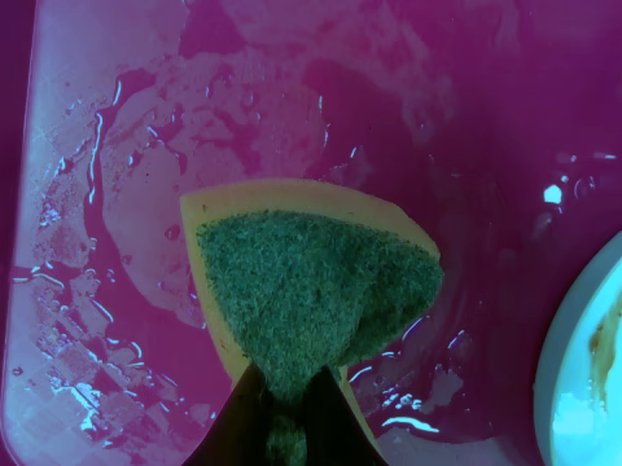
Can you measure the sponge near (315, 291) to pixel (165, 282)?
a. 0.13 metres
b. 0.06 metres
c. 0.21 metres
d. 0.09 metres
d
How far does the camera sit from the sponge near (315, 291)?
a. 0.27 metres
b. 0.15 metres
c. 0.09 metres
c
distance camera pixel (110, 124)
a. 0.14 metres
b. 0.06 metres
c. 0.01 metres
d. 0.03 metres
a
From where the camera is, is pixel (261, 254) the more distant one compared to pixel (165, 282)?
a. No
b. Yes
a
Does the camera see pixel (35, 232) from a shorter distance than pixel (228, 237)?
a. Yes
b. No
b
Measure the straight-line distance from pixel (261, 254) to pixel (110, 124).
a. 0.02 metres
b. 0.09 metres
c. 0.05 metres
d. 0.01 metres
b
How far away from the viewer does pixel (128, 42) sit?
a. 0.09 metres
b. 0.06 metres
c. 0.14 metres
c
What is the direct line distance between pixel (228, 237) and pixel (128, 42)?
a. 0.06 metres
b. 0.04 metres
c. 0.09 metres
c
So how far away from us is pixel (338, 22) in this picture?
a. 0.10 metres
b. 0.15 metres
b
